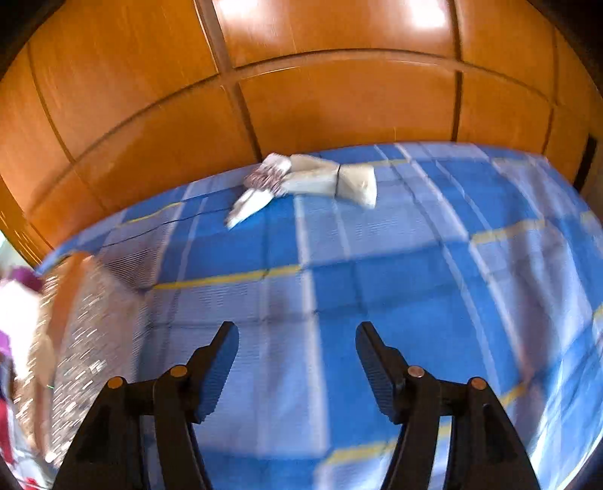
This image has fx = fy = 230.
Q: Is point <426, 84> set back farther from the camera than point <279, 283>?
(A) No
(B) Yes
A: (B) Yes
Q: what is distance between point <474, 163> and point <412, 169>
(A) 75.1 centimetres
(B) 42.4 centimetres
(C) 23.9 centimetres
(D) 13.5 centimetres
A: (D) 13.5 centimetres
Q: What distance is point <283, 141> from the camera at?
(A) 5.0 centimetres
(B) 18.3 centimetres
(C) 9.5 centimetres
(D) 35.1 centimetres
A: (D) 35.1 centimetres
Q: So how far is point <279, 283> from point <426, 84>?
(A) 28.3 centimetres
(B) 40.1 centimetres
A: (B) 40.1 centimetres
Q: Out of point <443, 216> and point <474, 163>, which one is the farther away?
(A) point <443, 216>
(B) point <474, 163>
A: (B) point <474, 163>
